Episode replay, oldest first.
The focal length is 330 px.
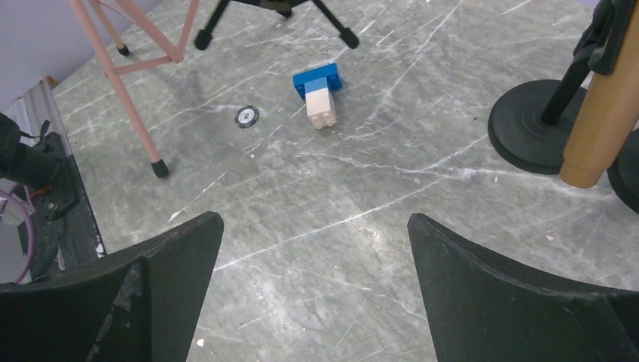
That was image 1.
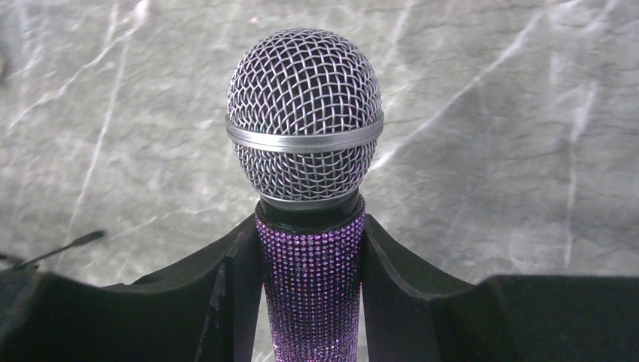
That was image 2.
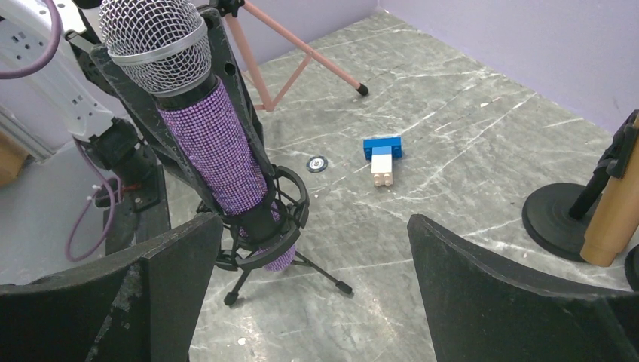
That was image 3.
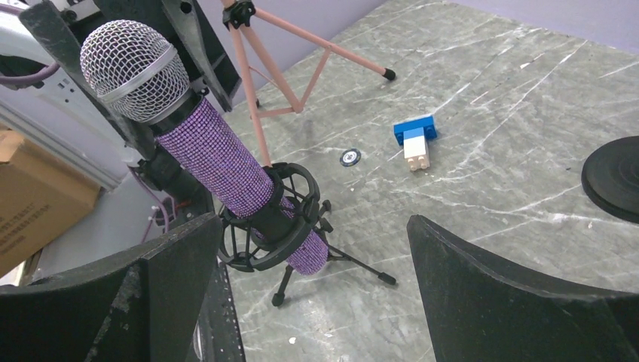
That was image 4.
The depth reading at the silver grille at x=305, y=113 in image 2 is 3.5 inches.
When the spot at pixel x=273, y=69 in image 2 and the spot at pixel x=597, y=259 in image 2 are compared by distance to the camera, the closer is the spot at pixel x=273, y=69 in image 2.
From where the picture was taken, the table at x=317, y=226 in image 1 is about 15.6 inches away.
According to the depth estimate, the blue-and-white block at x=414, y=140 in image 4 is 20.1 inches from the camera.
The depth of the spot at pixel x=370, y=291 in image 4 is 16.9 inches.
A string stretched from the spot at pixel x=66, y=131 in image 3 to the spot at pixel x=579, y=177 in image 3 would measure 43.9 inches.
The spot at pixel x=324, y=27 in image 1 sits 21.1 inches from the camera.
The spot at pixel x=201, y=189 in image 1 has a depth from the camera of 18.6 inches.
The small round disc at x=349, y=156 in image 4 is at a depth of 23.4 inches.
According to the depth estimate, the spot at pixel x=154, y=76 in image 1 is 24.3 inches from the camera.
